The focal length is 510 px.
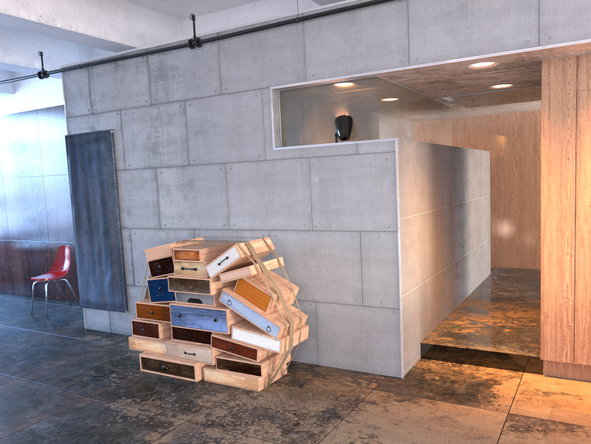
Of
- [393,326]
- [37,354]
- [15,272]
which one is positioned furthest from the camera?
[15,272]

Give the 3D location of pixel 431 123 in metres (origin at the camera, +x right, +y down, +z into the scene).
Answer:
(1.35, -1.29, 6.02)

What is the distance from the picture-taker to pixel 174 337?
197 inches

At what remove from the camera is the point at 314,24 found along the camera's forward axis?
4.65 metres

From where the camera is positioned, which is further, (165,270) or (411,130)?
(411,130)

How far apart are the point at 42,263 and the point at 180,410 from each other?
19.2 feet

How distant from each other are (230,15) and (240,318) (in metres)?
3.84

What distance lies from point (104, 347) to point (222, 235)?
200cm

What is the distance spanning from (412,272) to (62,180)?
20.2ft

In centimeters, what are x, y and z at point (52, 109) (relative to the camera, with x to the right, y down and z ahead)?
(-422, -197, 814)

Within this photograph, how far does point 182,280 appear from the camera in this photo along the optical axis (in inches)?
186

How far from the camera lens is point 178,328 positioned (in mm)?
4953

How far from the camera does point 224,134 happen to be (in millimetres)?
5284

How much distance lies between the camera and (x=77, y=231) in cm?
652

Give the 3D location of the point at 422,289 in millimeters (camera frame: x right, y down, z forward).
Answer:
(1051, 567, 5117)

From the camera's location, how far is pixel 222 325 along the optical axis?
4615 millimetres

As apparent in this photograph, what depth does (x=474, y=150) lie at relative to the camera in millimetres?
7135

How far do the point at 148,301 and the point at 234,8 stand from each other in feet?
12.1

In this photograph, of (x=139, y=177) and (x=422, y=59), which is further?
(x=139, y=177)

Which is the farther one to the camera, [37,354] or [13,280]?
[13,280]

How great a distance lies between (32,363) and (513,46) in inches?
219

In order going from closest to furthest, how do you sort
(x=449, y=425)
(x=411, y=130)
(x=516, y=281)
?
1. (x=449, y=425)
2. (x=411, y=130)
3. (x=516, y=281)

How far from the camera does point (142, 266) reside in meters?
6.08
